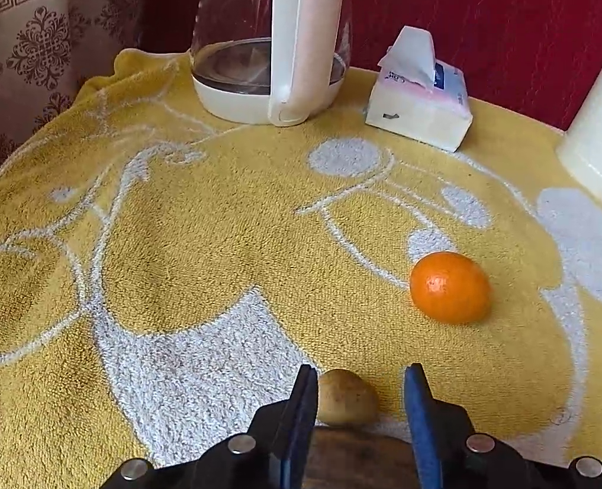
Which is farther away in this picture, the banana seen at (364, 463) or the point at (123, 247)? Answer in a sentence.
For the banana seen at (364, 463) versus the point at (123, 247), the deeper object is the point at (123, 247).
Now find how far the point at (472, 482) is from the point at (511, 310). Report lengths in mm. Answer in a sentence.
The distance from the point at (511, 310) to the point at (472, 482) is 164 mm.
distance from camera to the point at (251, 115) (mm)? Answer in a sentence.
The camera is separated from the point at (251, 115) by 300 mm.
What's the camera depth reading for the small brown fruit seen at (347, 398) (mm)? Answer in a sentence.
The camera sees the small brown fruit seen at (347, 398) at a depth of 134 mm.
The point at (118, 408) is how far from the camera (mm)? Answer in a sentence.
The range from the camera to the point at (118, 408) is 141 mm.
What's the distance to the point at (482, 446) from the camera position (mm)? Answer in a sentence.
From the lens, the point at (482, 446) is about 67 mm away.
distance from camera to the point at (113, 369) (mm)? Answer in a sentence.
The point at (113, 369) has a depth from the camera of 154 mm.
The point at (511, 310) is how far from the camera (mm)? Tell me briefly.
The depth of the point at (511, 310) is 196 mm.
